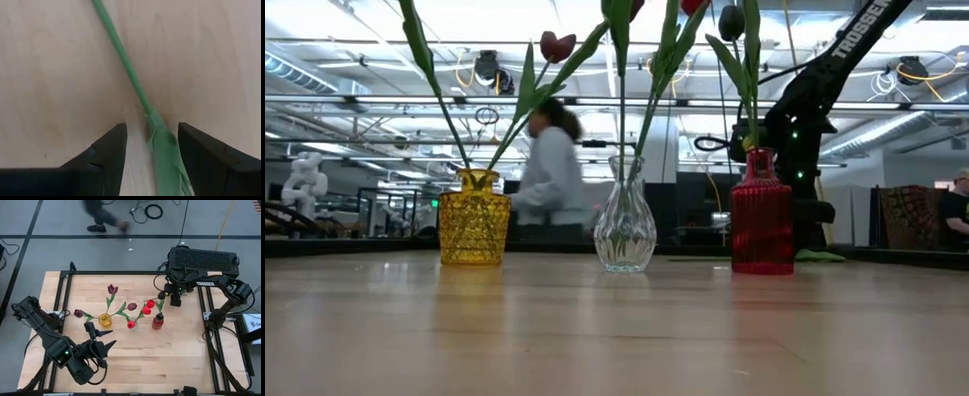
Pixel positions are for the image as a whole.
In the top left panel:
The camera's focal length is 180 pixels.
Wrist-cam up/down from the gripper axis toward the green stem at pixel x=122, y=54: up
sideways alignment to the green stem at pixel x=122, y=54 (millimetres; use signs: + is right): -17
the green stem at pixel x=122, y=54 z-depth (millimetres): 95
